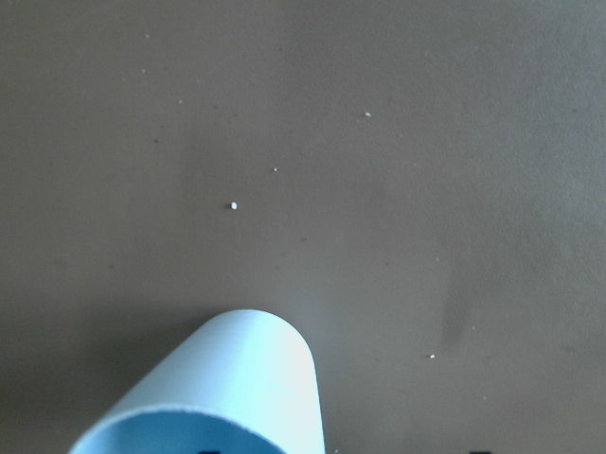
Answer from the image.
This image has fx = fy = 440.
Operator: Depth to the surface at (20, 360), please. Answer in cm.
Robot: 20.9 cm
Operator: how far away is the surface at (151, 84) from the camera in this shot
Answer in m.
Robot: 0.174 m
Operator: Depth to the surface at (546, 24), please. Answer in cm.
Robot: 15.8 cm
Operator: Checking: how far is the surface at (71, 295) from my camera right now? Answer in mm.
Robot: 199 mm
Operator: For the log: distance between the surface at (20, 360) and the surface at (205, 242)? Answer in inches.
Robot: 4.4 in
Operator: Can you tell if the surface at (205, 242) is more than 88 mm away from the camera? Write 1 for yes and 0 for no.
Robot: 1
